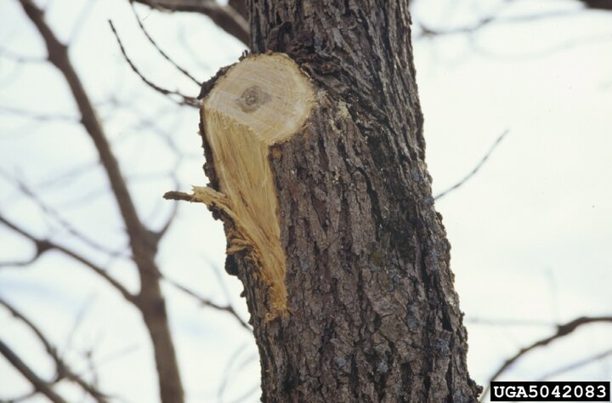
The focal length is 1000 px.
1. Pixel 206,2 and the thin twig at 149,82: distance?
0.462 meters.
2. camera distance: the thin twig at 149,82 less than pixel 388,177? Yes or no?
No.
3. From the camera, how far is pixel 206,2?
1.608 meters.
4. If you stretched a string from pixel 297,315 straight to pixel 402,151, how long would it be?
0.191 meters.
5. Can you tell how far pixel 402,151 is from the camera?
0.980 meters.
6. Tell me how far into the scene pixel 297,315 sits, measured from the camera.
0.938 meters.
